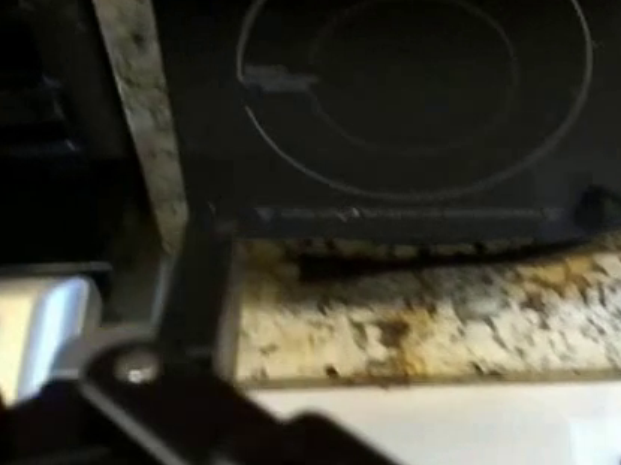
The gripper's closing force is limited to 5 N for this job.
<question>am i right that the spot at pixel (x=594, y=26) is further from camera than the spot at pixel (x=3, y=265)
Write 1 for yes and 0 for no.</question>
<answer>0</answer>
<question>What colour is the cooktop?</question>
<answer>The cooktop is black.</answer>
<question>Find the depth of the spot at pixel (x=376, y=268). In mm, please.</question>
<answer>846</answer>
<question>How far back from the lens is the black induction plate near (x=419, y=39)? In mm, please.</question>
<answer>614</answer>
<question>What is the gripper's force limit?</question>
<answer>The gripper's force limit is 5 N.</answer>
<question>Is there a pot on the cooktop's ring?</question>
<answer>No, it's empty.</answer>
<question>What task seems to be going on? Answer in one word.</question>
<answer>Cooking</answer>
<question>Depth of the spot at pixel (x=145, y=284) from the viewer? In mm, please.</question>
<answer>834</answer>
